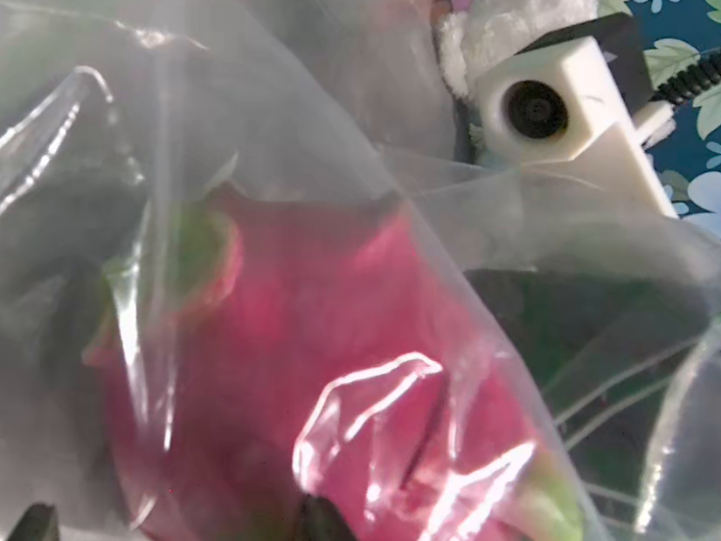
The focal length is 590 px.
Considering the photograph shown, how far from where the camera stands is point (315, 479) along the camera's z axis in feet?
0.320

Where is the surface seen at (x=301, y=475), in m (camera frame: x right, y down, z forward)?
(-0.010, 0.030, 0.097)

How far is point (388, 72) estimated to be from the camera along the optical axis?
1.278ft

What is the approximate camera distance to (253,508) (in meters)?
0.096

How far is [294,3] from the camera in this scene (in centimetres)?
27.8

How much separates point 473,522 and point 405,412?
0.064ft

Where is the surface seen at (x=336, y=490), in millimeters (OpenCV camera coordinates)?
(-5, 32, 99)

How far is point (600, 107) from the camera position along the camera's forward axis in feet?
0.627

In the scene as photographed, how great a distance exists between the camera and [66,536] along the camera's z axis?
132 millimetres

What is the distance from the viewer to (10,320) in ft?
0.398

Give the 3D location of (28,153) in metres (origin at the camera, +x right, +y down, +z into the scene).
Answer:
(-0.081, -0.026, 0.127)

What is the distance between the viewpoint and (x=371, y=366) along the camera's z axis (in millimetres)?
104

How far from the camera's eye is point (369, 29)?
37.1 cm

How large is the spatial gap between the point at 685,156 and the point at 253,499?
660 millimetres
